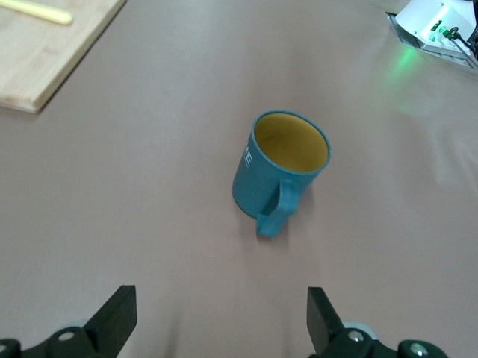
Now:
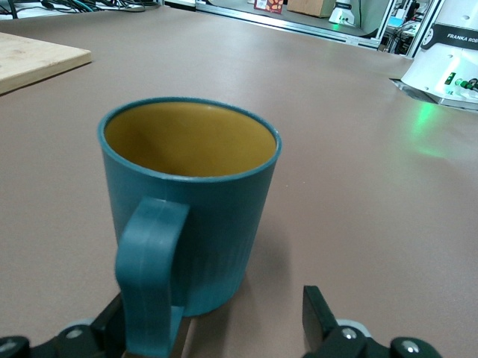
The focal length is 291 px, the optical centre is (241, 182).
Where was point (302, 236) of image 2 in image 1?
[319, 174]
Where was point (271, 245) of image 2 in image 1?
hidden
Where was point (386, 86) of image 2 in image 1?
[380, 24]
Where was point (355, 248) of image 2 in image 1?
[347, 182]
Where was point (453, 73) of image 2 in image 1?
[440, 21]
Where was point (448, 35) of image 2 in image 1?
out of view
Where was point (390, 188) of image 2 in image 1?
[371, 139]
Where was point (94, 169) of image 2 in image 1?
[188, 127]
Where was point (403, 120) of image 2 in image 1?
[389, 71]
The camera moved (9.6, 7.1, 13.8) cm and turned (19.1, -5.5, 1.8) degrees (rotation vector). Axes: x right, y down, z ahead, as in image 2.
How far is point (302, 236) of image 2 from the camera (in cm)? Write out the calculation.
Match in image 1: (319, 174)
Lens distortion: small
With the camera's turn undone = (319, 174) rotated by (-19.1, 5.5, -1.8) degrees = (356, 272)
Disparity in x = 356 - 302 = 54 px
Pixels from centre = 356 - 241 = 115 px
Depth = (focal length × move right - pixels from centre × move ahead) / disparity = (291 × 9.6 - 115 × 13.8) / 54 = (2793.6 - 1587) / 54 = 1206.6 / 54 = 22.3 cm
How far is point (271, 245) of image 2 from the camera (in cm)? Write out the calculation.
Match in image 1: hidden, so can't triangulate
Estimated depth ≈ 21.3 cm
